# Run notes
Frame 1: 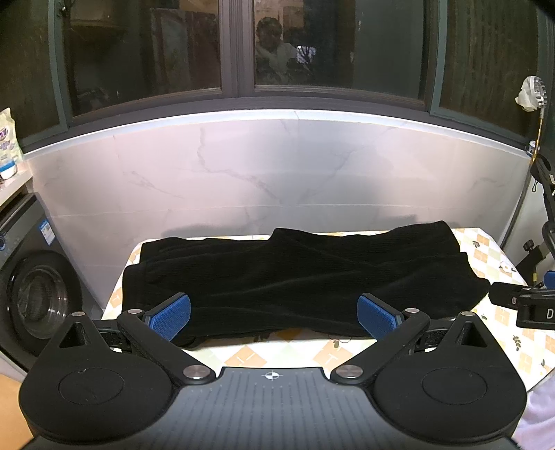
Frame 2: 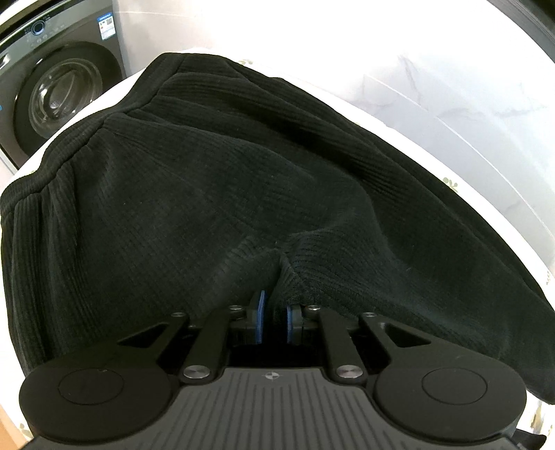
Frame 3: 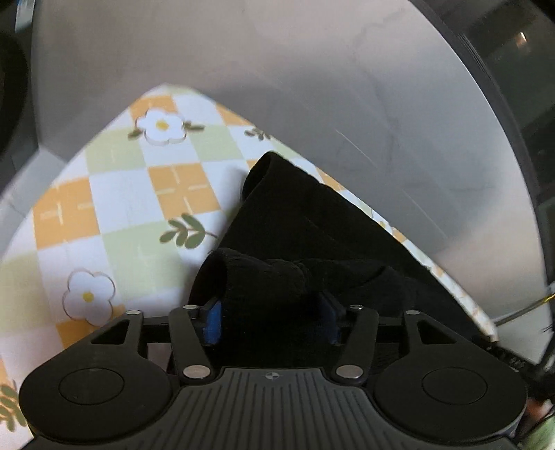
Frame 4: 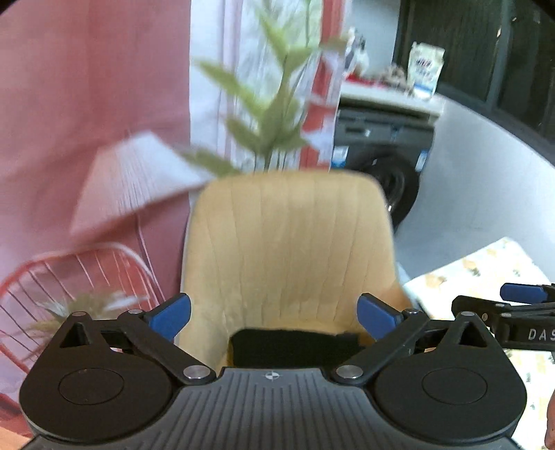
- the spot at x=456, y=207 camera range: 97.2 centimetres
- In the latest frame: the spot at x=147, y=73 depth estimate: 26.4 centimetres
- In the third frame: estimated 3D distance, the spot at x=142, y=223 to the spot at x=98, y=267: 5.0 centimetres
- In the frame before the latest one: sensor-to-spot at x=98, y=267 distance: 14.6 centimetres
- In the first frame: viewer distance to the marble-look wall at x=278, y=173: 78.2 centimetres
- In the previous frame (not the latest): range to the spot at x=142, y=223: 18.0 centimetres
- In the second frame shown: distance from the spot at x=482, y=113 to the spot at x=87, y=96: 143.4 centimetres
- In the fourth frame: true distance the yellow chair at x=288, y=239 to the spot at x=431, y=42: 136.0 centimetres
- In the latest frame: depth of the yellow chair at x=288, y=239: 48.5 centimetres
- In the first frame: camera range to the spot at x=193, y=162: 76.0 centimetres
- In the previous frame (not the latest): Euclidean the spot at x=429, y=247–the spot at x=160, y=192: 69.2 centimetres
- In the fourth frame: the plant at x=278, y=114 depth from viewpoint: 43.1 centimetres
